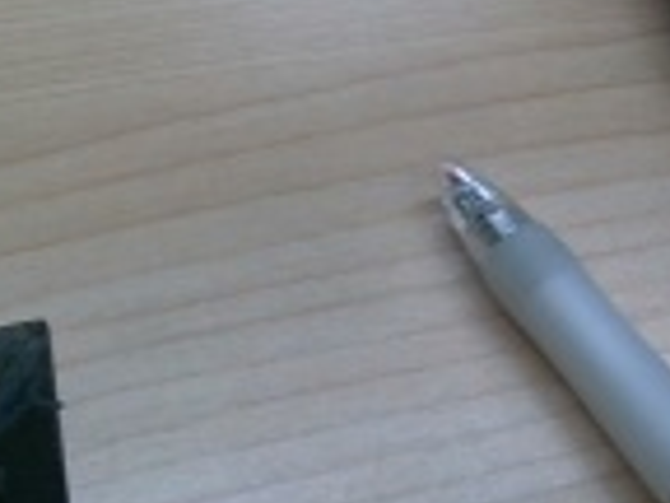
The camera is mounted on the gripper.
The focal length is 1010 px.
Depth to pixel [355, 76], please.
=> 15.7 cm
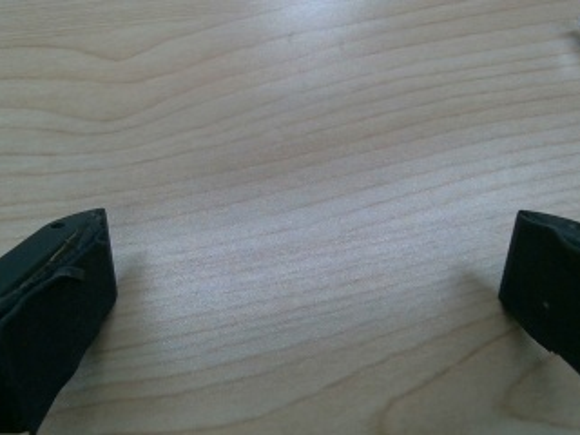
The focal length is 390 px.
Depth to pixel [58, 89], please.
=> 11.7 cm
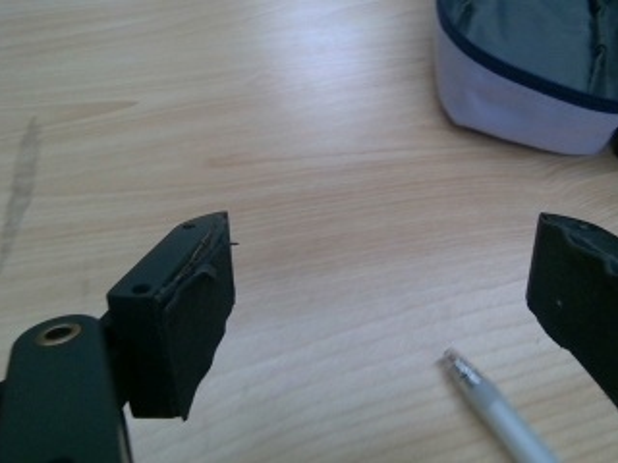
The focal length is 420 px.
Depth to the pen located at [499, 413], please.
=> 14.1 cm
